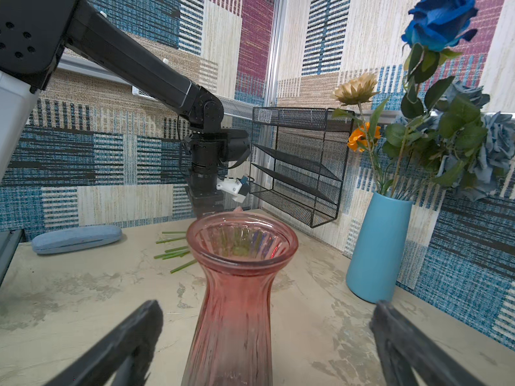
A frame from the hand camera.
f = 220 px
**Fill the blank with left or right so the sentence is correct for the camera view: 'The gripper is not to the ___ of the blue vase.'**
right

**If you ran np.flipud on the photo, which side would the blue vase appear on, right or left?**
right

